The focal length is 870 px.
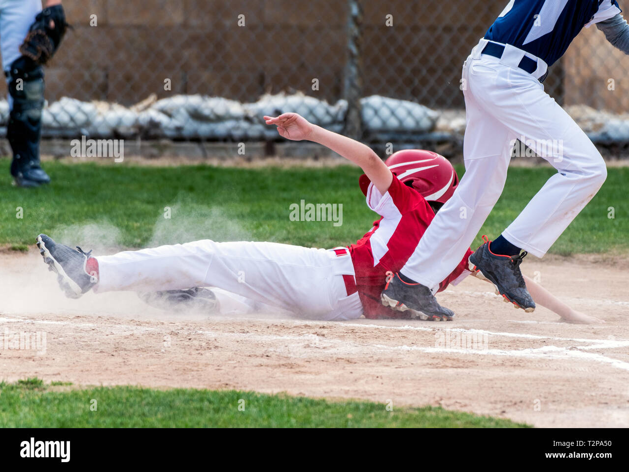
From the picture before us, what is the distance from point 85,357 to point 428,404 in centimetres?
145

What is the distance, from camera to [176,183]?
8.83m

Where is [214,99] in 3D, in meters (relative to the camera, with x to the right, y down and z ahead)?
(-1.20, -1.64, 10.52)

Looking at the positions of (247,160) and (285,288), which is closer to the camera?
(285,288)

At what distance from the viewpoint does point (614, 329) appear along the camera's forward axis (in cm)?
422

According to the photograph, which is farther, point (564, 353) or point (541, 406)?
point (564, 353)

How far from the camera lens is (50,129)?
10357 mm

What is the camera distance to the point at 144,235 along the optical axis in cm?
642

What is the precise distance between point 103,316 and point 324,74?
8177mm

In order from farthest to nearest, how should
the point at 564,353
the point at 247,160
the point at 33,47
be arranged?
the point at 247,160 → the point at 33,47 → the point at 564,353

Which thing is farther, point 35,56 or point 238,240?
point 35,56

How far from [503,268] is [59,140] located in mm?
7686

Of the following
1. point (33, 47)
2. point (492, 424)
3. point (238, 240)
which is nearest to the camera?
point (492, 424)

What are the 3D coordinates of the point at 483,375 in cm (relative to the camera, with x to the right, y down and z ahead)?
(64, 53, 331)

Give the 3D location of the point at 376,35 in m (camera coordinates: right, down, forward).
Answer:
(0.85, -2.74, 11.93)

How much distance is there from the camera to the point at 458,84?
39.7ft

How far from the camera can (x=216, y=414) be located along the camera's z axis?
2794mm

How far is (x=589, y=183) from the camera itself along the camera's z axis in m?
3.91

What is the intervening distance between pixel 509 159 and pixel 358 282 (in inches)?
36.8

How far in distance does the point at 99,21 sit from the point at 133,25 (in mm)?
458

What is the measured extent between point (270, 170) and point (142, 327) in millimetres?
5930

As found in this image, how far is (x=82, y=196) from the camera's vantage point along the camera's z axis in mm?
7890

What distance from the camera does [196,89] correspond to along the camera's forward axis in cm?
1185
